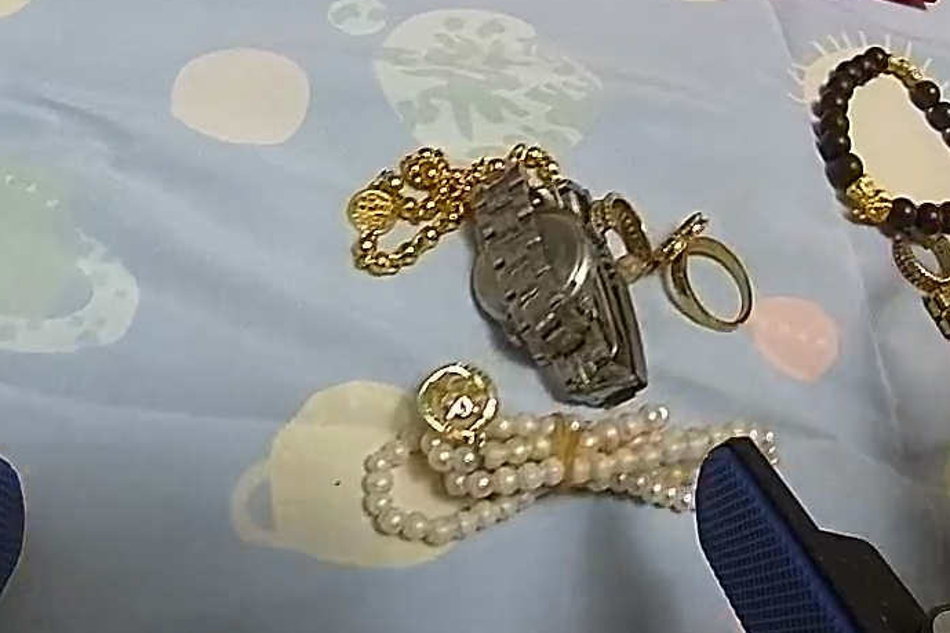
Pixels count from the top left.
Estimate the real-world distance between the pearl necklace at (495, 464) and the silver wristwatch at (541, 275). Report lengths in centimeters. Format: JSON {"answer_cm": 3.6}
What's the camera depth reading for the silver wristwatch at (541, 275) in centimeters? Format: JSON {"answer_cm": 15.0}
